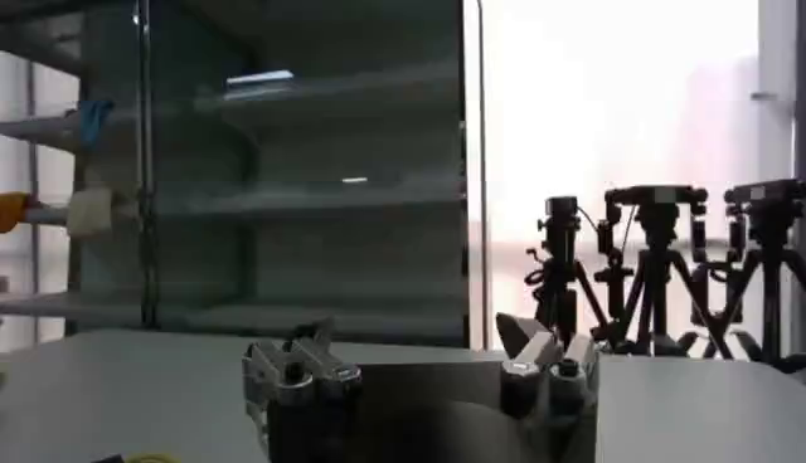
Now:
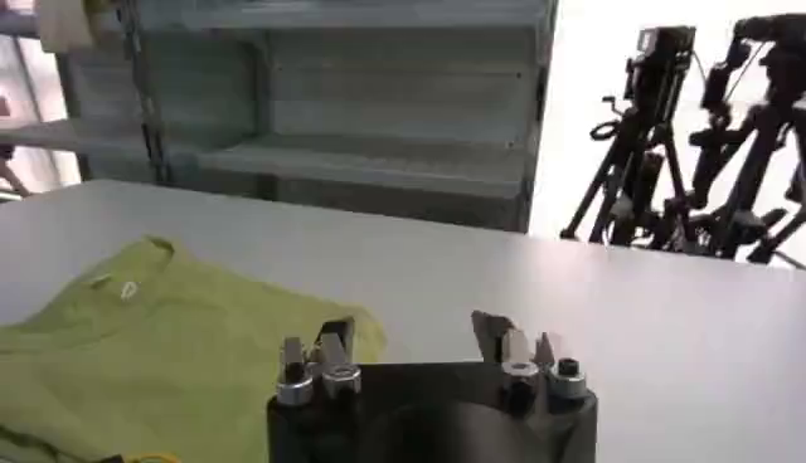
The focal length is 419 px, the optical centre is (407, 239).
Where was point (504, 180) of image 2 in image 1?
[448, 321]
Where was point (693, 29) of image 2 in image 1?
[574, 198]
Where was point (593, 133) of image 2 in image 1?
[528, 279]
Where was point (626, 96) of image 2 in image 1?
[542, 248]
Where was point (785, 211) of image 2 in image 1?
[696, 335]
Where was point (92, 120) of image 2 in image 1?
[89, 291]
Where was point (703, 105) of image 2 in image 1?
[599, 250]
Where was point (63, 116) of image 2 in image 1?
[63, 289]
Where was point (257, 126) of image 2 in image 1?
[243, 291]
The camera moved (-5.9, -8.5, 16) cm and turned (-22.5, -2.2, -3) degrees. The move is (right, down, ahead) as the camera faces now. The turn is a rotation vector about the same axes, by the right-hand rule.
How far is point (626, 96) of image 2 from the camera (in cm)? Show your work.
Match in image 1: (542, 248)
Lens distortion: small
Without the rotation = (542, 248) rotated by (22.5, 2.2, 3) degrees = (574, 83)
Parallax in x = 574 − 626 = -52 px
Pixels from centre = 574 − 407 = 167 px
Depth = (focal length × move right − pixels from centre × move ahead) / parallax = (419 × (-5.9) − 167 × 16) / (-52) = (-2472.1 − 2672) / (-52) = -5144.1 / (-52) = 98.9 cm
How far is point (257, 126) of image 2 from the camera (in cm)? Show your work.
Match in image 1: (243, 291)
Lens distortion: small
Without the rotation = (243, 291) rotated by (22.5, 2.2, 3) degrees = (258, 115)
Parallax in y = 115 − 126 = -11 px
Pixels from centre = 115 − 239 = -124 px
Depth = (focal length × move down − pixels from centre × move ahead) / parallax = (419 × (-8.5) − (-124) × 16) / (-11) = (-3561.5 − (-1984)) / (-11) = -1577.5 / (-11) = 143.4 cm
